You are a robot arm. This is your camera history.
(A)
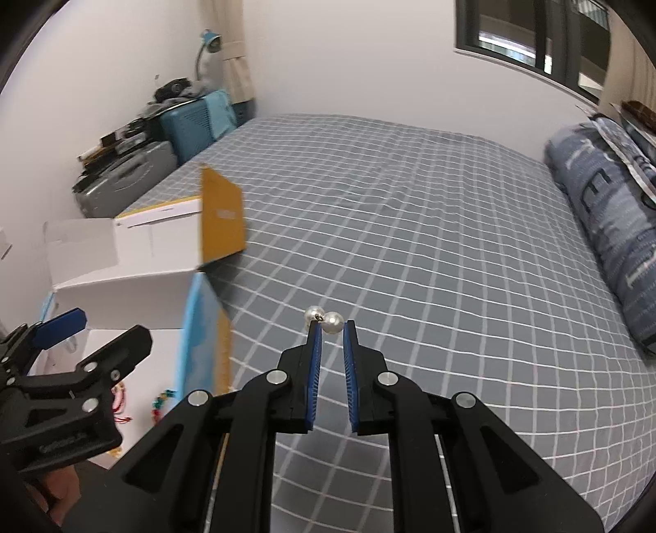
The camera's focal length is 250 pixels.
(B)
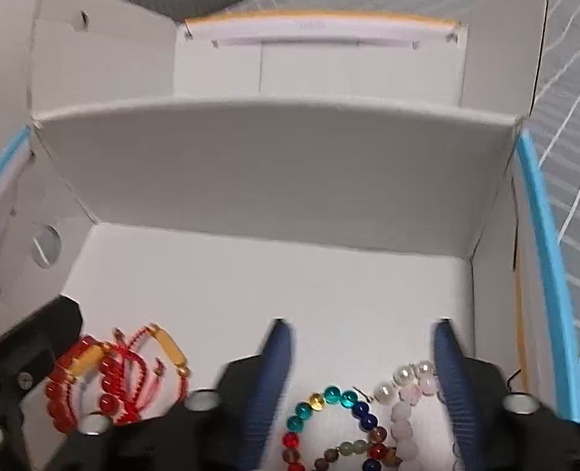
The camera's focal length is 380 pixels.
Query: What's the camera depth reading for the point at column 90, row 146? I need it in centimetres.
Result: 24.5
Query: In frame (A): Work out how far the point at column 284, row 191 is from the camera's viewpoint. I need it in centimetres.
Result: 63.8
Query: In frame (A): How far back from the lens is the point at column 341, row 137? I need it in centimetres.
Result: 87.0
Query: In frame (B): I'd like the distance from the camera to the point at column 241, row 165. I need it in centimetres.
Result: 22.9
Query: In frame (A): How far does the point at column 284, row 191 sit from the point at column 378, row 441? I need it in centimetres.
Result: 59.5
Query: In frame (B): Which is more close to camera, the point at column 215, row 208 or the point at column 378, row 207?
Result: point at column 378, row 207
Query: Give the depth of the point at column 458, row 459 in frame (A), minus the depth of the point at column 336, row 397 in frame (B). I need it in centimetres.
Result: -15.7
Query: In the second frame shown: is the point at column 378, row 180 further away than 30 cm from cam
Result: No
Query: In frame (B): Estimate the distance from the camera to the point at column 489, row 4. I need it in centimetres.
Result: 24.1
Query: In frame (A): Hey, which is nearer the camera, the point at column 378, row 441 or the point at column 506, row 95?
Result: point at column 378, row 441
